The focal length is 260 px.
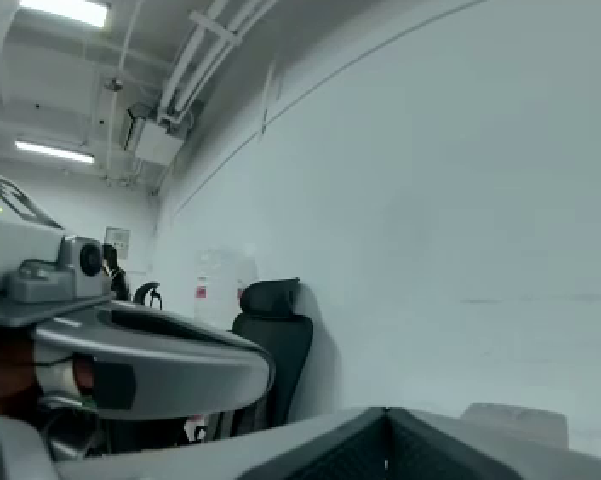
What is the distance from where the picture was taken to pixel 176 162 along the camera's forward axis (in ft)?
13.304

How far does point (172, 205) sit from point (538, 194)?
398.0cm

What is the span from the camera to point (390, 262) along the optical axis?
0.728m

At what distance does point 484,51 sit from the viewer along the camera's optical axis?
1.925 feet

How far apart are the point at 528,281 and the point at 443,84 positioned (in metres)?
0.671

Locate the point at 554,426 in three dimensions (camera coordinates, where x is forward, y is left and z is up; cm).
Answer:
(21.5, -39.5, -31.0)

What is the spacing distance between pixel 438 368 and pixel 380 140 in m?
0.761

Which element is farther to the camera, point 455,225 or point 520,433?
point 455,225

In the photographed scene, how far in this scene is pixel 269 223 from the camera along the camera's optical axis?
135.0cm

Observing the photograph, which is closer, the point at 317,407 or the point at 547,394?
the point at 547,394

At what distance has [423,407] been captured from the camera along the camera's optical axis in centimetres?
55.0

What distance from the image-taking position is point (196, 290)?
134.5 cm

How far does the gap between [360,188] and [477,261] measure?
487 millimetres

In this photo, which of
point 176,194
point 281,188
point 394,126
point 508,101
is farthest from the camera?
point 176,194

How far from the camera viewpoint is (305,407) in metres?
0.931

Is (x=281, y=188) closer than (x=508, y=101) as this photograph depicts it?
No

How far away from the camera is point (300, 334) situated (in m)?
0.884

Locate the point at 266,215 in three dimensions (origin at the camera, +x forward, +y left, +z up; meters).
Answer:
(1.394, 0.177, 0.128)

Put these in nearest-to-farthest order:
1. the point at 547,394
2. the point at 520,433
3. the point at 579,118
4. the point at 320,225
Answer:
the point at 520,433
the point at 547,394
the point at 579,118
the point at 320,225

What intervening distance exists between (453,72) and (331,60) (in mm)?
767

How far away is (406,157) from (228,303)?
106.3cm

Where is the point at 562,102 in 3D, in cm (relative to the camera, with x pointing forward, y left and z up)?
(39.0, -60.1, 38.1)

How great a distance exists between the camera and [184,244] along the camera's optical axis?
2.760 meters
